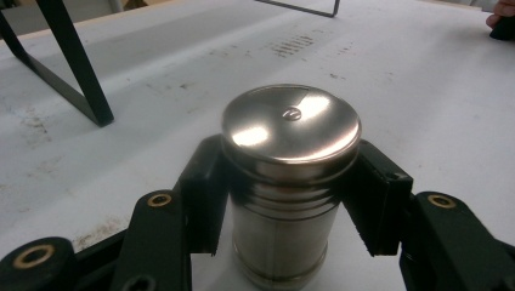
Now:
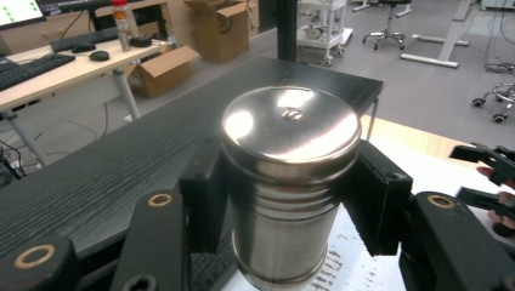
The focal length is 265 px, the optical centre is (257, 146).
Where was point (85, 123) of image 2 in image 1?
hidden
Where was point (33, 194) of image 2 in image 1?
out of view
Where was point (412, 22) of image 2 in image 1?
out of view
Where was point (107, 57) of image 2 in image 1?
out of view
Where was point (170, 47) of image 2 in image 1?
out of view
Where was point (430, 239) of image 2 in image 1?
on the gripper
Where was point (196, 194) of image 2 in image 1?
on the gripper
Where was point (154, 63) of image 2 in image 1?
out of view
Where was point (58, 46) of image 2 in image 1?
out of view
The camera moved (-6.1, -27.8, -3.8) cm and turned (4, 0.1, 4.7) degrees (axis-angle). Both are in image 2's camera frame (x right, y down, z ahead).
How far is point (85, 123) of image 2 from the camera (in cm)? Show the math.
In image 1: hidden, so can't triangulate
Estimated depth ~ 197.4 cm
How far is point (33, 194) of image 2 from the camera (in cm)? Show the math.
In image 1: out of view, so can't triangulate
Estimated depth ~ 21.0 cm
